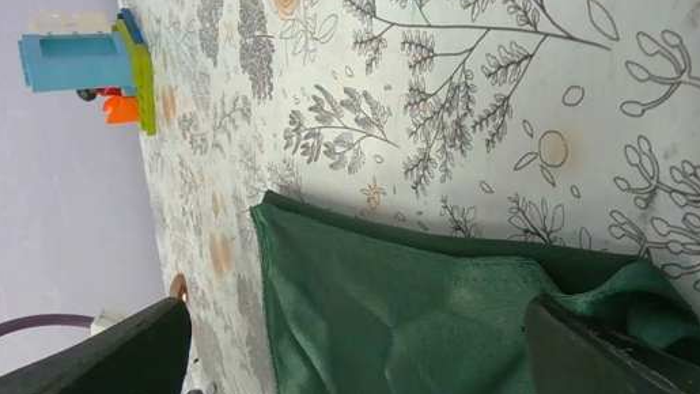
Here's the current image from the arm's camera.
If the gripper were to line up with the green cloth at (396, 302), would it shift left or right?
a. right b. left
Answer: a
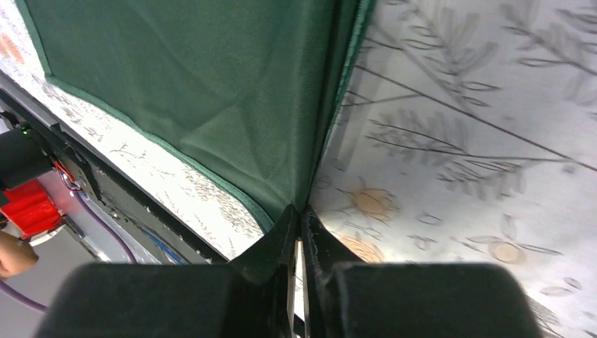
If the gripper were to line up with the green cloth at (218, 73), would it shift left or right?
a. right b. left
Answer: b
